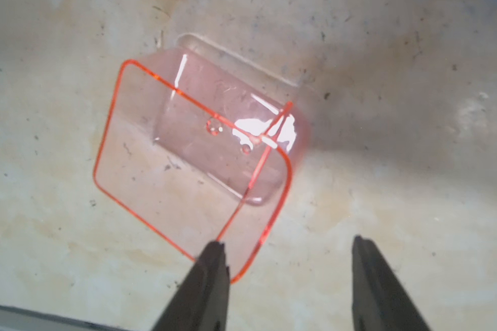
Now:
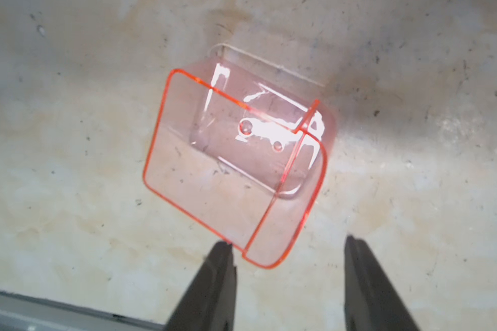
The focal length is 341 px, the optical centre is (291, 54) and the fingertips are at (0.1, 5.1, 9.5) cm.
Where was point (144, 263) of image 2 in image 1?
[105, 267]
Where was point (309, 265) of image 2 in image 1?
[271, 264]
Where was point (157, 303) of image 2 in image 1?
[121, 308]
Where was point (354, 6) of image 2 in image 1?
out of view
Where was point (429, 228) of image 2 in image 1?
[393, 220]
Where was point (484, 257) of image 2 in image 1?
[453, 250]
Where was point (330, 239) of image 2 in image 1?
[290, 236]
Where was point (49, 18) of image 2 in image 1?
out of view
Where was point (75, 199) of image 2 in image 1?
[30, 202]
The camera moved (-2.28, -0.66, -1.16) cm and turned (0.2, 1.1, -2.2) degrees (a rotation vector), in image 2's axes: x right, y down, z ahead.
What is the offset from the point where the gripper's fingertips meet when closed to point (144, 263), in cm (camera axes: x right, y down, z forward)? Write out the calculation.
Match in image 1: (105, 267)
Lens distortion: small
Corrected for the turn = (105, 267) rotated by (-0.2, -1.1, 2.2) degrees = (88, 263)
Parallax in x = 88 - 144 = -56 px
Pixels from centre = 88 - 291 = -203 px
Depth = (focal length × move right - pixels from centre × move ahead) / parallax = (341 × (-2.28) - (-203) × (-1.16)) / (-56) = (-777.48 - 235.48) / (-56) = -1012.96 / (-56) = 18.1 cm
Right of the camera ≈ -7.8 cm
Down from the camera ≈ 10.4 cm
From the fingertips = (right, down, depth) - fingertips = (-7.8, 10.4, 18.1) - (0.1, 5.1, 9.5) = (-7.9, 5.3, 8.6) cm
If I closed now, would that point be between the fingertips? no
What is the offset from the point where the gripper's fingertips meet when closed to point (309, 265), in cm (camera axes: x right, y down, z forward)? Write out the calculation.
Match in image 1: (271, 264)
Lens distortion: small
Corrected for the turn = (271, 264) rotated by (-0.2, -1.1, 2.2) degrees = (256, 265)
Parallax in x = 256 - 309 = -53 px
Pixels from centre = 256 - 291 = -35 px
Depth = (focal length × move right - pixels from centre × move ahead) / parallax = (341 × (-2.28) - (-35) × (-1.16)) / (-53) = (-777.48 - 40.6) / (-53) = -818.08 / (-53) = 15.4 cm
Right of the camera ≈ 0.8 cm
Down from the camera ≈ 8.9 cm
From the fingertips = (right, down, depth) - fingertips = (0.8, 8.9, 15.4) - (0.1, 5.1, 9.5) = (0.7, 3.8, 5.9) cm
If I closed now, would that point be between the fingertips? no
